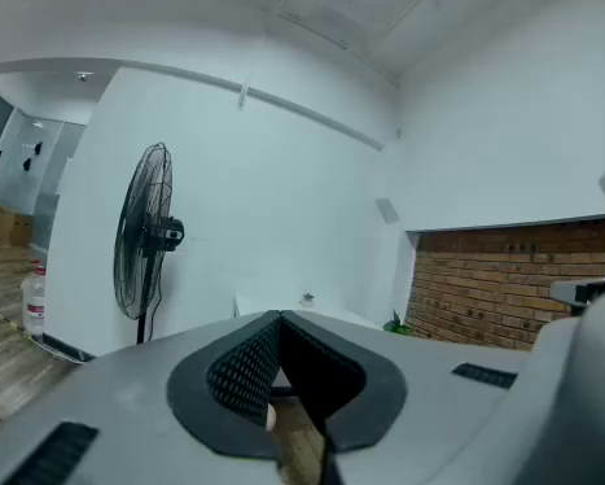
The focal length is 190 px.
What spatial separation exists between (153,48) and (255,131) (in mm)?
1086

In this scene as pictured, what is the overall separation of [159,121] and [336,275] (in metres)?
1.635

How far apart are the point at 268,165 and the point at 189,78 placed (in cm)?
89.5

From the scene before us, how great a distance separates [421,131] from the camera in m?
1.391

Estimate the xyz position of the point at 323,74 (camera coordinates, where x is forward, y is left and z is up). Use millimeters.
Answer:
(1296, -221, 1391)

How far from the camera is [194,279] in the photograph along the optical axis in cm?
106.3

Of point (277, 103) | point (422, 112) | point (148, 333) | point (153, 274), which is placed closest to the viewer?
point (153, 274)

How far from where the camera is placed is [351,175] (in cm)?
149.0

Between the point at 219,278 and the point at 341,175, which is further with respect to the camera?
the point at 341,175

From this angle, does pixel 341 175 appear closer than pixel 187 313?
No

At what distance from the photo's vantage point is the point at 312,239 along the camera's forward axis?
1.365m

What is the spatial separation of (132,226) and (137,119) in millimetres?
835

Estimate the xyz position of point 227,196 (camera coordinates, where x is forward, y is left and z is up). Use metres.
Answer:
(1.122, 0.463, 0.281)

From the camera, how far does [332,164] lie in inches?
55.78

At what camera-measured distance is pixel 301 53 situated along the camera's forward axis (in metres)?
1.209

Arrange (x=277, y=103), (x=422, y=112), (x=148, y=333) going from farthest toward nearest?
1. (x=422, y=112)
2. (x=277, y=103)
3. (x=148, y=333)

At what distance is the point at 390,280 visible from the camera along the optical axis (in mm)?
1494

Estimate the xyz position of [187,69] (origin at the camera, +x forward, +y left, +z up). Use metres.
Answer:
(0.887, 0.770, 1.192)

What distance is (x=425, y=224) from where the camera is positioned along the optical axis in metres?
1.348

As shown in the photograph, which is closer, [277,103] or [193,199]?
[193,199]

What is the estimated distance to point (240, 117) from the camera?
1.122m

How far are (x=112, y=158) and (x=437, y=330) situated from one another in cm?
245.3

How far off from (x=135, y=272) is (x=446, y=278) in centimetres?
188.2
